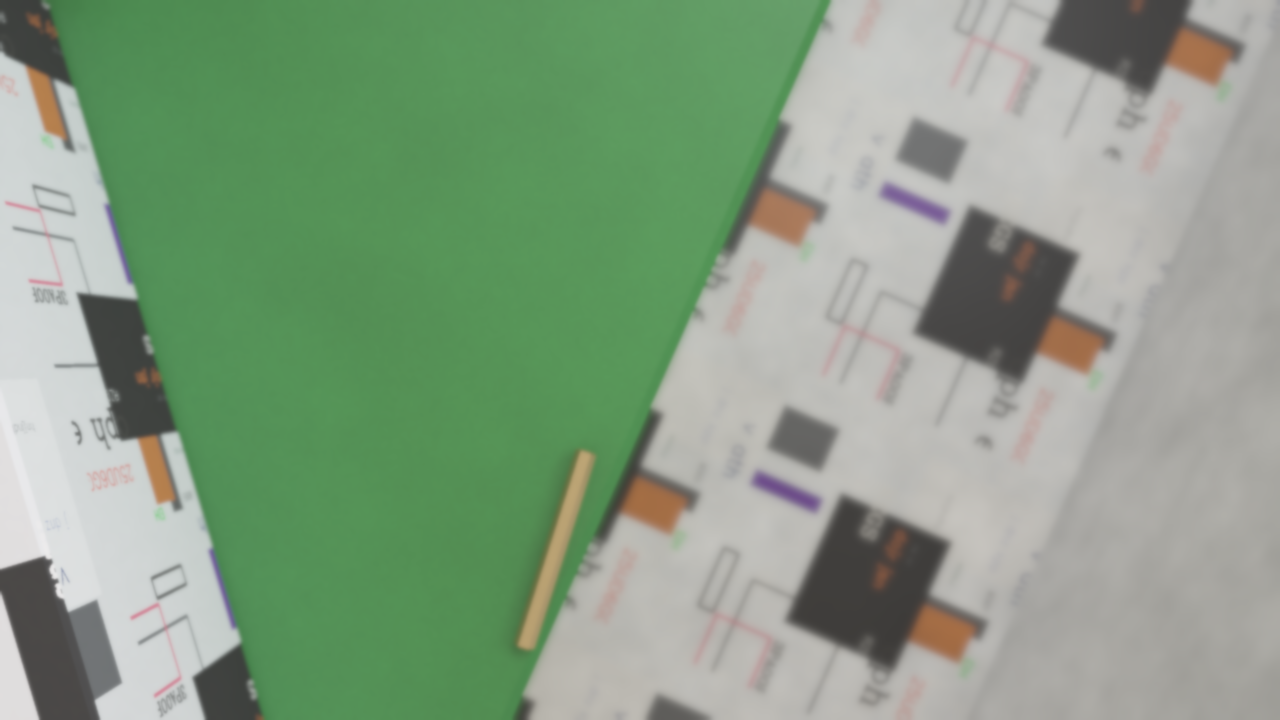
Of pixel (227, 57) and pixel (1227, 140), the one farther from the camera is pixel (1227, 140).
Of pixel (107, 455) and pixel (690, 403), the one farther from the camera is pixel (690, 403).
Of pixel (1091, 551) and pixel (283, 346), the one farther from the camera is pixel (1091, 551).
Along the camera's viewing axis, pixel (308, 374) is 22 cm out.
